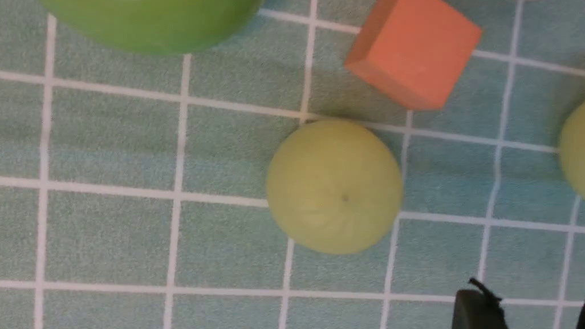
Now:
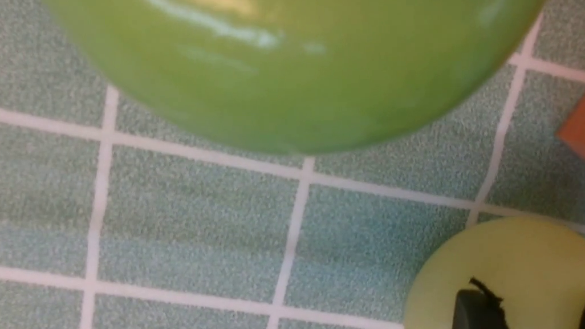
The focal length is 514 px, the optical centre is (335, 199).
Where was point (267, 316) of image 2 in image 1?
[171, 200]
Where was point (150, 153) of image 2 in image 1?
[78, 91]
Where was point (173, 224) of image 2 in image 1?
[97, 137]
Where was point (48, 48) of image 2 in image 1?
[6, 25]
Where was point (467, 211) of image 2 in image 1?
[298, 119]
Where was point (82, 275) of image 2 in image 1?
[37, 177]
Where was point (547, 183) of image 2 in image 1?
[343, 96]
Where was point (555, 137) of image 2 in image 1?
[343, 66]
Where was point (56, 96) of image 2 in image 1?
[13, 55]
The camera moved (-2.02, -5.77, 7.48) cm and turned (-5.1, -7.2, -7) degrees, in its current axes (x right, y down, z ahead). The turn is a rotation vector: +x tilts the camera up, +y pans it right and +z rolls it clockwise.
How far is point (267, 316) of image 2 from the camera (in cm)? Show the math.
In image 1: (171, 200)
Lens distortion: small
Without the rotation = (171, 200) rotated by (5.1, 7.2, 7) degrees = (243, 139)
Disparity in y = 139 - 316 = -177 px
Pixels from centre = 139 - 199 = -60 px
Depth = (focal length * move down - pixels from centre * move ahead) / disparity = (514 * (-5.77) - (-60) * 7.48) / (-177) = (-2965.78 - (-448.8)) / (-177) = -2516.98 / (-177) = 14.2 cm
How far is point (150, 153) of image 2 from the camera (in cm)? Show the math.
In image 1: (78, 91)
Lens distortion: small
Without the rotation = (78, 91) rotated by (5.1, 7.2, 7) degrees = (166, 23)
Disparity in y = 23 - 153 = -130 px
Pixels from centre = 23 - 199 = -176 px
Depth = (focal length * move down - pixels from centre * move ahead) / disparity = (514 * (-5.77) - (-176) * 7.48) / (-130) = (-2965.78 - (-1316.48)) / (-130) = -1649.3 / (-130) = 12.7 cm
